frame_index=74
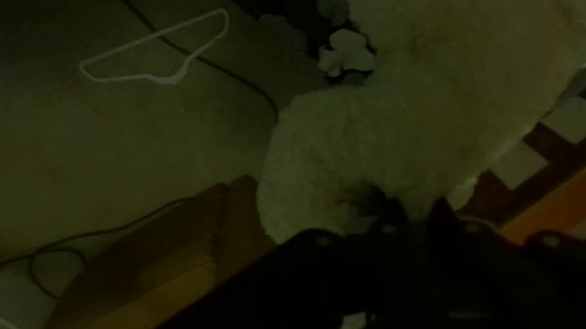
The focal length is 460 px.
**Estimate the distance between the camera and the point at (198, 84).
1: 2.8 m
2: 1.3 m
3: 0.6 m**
2

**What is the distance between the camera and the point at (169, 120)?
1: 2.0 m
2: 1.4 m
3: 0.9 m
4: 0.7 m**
2

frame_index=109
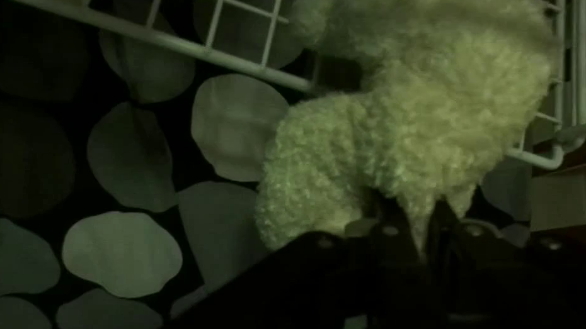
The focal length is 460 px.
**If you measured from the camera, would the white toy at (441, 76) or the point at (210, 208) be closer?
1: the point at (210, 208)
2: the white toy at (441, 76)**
2

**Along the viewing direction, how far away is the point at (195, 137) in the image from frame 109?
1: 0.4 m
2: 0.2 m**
1

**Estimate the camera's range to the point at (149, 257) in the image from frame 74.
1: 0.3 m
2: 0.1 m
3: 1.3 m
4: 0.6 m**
3

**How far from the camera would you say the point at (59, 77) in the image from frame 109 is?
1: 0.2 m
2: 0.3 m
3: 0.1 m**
2

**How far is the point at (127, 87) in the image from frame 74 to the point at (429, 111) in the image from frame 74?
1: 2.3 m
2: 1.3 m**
2

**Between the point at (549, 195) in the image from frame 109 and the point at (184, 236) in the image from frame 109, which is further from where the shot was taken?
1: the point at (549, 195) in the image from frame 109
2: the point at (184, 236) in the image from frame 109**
1

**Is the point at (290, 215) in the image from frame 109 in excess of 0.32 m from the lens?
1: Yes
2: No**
2

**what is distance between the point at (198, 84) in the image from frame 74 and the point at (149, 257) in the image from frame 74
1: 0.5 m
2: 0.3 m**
1

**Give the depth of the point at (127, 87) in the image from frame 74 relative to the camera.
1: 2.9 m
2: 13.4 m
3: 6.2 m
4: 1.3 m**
4

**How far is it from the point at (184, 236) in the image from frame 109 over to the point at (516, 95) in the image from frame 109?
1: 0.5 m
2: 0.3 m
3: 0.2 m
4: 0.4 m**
2

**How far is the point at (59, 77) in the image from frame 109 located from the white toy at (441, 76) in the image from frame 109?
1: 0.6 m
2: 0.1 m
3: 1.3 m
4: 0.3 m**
4

